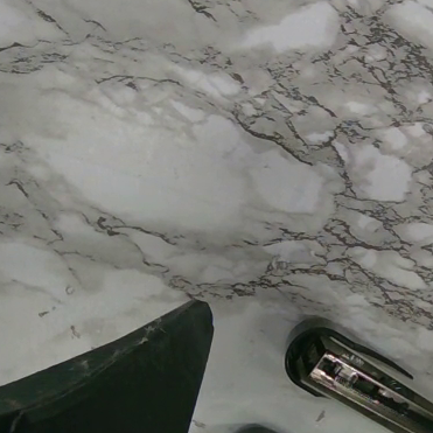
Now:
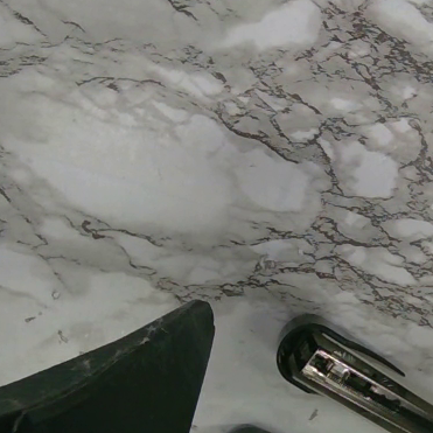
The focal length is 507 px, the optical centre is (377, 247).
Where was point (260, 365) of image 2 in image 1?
[269, 367]
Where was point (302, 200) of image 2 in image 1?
[316, 202]
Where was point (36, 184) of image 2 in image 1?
[54, 180]
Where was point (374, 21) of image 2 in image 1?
[391, 26]
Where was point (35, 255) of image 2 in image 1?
[50, 250]
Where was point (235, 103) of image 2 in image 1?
[251, 104]
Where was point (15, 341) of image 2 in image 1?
[28, 335]
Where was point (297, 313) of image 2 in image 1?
[306, 315]
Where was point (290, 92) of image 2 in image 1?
[306, 95]
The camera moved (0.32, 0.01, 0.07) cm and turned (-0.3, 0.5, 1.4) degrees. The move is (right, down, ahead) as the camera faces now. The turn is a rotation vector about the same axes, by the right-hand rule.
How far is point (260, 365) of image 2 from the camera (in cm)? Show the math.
Match in image 1: (269, 367)
Lens distortion: small
Without the rotation = (269, 367) rotated by (0.3, -0.5, -1.4) degrees = (267, 367)
Shift in x = 267 - 260 = 7 px, too small to triangulate
Estimated depth ≈ 23.1 cm
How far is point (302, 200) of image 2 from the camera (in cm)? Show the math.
Match in image 1: (316, 202)
Lens distortion: small
Without the rotation = (316, 202) rotated by (0.3, -0.5, -1.4) degrees = (310, 201)
Shift in x = 310 - 302 = 8 px, too small to triangulate
Estimated depth ≈ 22.2 cm
